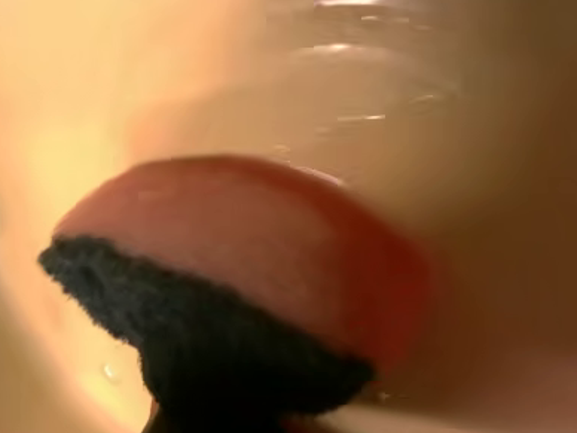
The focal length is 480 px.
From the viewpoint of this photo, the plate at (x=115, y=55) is 0.082 m away.
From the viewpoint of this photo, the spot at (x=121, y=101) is 0.086 m away.
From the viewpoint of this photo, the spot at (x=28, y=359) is 0.115 m away.
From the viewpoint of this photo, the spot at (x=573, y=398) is 0.082 m away.
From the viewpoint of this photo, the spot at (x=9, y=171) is 0.099 m away.
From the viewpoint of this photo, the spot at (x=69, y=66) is 0.084 m away.
